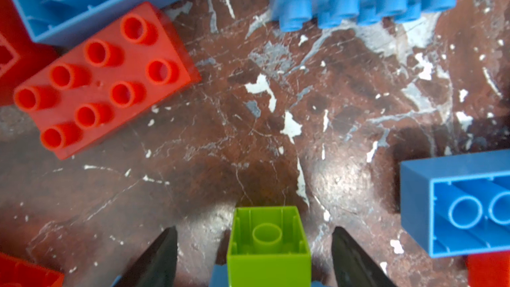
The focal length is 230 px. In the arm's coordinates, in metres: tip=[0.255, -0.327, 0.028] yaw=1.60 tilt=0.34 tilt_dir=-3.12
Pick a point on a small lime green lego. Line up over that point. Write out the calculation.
Small lime green lego: at (268, 260)
Going straight down, the gripper lands at: (251, 243)
Error right in the picture ≈ 0.006 m
Error up in the picture ≈ 0.000 m
Picture right, in the arm's axes = (cos(yaw), sin(yaw)) = (cos(1.60), sin(1.60)) = (-0.029, 1.000)
Picture up, in the arm's axes = (-sin(yaw), cos(yaw)) = (-1.000, -0.029)
Move = error right × picture right + error up × picture up = 0.006 × (-0.029, 1.000) + 0.000 × (-1.000, -0.029) = (0.000, 0.006) m
Target = tip + move = (0.255, -0.327) + (0.000, 0.006) = (0.255, -0.321) m
Length of the move = √(0.000² + 0.006²) = 0.006 m
Lined up before the move (within 0.02 m)? 0.006 < 0.02, so yes
